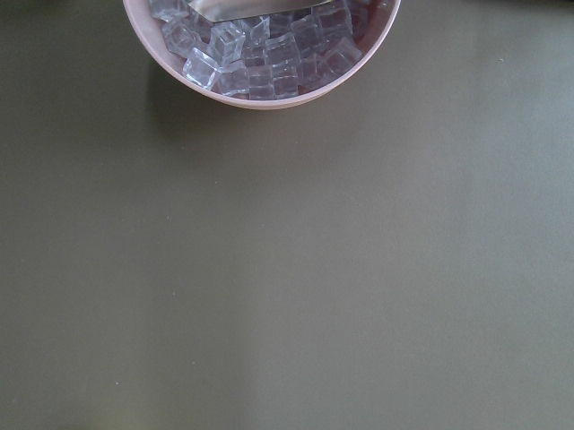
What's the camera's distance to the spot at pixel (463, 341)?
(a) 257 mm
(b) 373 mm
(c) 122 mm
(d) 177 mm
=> (b) 373 mm
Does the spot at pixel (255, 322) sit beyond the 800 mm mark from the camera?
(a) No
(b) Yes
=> (a) No
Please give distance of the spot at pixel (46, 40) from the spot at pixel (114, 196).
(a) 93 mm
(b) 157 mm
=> (b) 157 mm
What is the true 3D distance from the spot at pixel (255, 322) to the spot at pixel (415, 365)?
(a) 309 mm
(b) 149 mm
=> (b) 149 mm
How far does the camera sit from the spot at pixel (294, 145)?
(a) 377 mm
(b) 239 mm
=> (a) 377 mm
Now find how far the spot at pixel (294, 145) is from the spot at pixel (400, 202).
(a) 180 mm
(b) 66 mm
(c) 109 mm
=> (c) 109 mm
